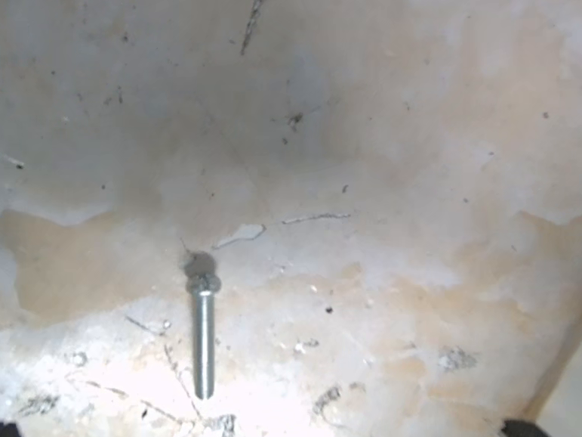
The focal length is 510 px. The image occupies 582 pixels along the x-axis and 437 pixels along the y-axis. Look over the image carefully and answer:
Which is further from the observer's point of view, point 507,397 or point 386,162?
point 507,397

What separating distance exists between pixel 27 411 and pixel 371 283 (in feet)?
0.33

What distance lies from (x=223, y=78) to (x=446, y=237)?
0.08 metres

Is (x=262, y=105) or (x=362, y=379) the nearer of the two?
(x=262, y=105)

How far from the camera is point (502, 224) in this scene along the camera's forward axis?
0.16 m

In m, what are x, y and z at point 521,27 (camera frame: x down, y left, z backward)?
(-0.053, -0.068, -0.148)

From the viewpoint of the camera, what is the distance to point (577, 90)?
0.16 metres

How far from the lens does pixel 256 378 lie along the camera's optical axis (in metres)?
0.15

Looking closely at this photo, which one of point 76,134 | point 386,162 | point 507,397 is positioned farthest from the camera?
point 507,397

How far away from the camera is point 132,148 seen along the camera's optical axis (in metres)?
0.13

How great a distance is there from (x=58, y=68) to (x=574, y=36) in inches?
5.87

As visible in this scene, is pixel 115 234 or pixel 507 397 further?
pixel 507 397

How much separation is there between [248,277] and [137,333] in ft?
0.11

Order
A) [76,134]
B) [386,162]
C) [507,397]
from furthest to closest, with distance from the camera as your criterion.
[507,397], [386,162], [76,134]

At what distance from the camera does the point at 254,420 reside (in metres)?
0.16

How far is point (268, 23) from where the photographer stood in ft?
0.43

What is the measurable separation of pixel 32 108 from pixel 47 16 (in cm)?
2.2

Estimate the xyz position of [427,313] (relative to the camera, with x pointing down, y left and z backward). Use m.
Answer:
(0.026, -0.042, -0.161)

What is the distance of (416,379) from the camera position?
0.17 meters

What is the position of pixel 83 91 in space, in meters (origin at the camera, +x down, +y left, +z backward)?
(-0.031, 0.053, -0.125)

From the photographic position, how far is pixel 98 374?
0.466 ft

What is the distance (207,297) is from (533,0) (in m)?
0.12

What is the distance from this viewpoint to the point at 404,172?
0.491ft
